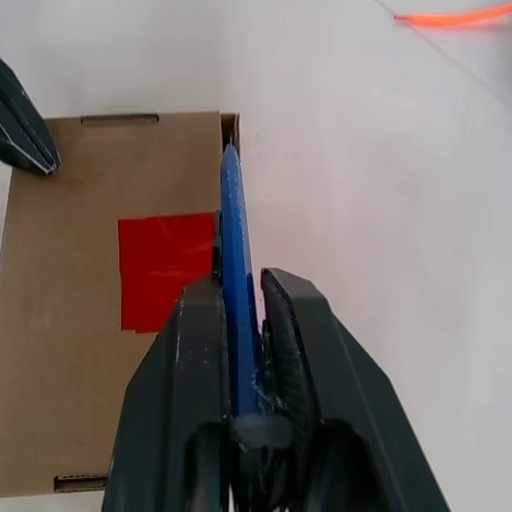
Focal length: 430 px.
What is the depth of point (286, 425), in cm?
6.2
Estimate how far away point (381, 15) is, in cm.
28.4
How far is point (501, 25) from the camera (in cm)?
28.0
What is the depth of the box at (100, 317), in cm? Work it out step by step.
Actual size ≈ 13.2 cm
Endpoints: (75, 490), (130, 115)
Size in pixels = √((130 - 75)² + (490 - 115)²) = 379 px
Depth = focal length × actual size / size in pixels = 430 × 13.2 / 379 = 15.0 cm
